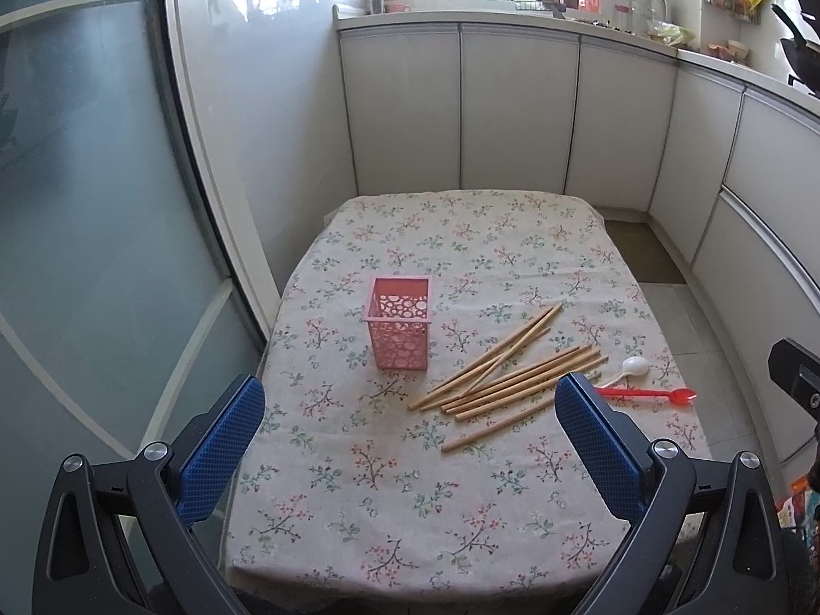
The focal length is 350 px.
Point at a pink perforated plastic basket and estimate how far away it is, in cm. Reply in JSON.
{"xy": [398, 338], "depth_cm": 41.2}
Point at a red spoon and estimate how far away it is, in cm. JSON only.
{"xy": [682, 395], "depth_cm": 35.8}
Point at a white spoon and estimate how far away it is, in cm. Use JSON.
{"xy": [631, 367], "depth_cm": 40.6}
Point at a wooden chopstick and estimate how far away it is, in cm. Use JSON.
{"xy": [493, 351], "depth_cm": 46.3}
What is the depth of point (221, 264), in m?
0.396
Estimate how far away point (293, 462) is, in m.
0.349
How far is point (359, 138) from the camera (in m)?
1.210
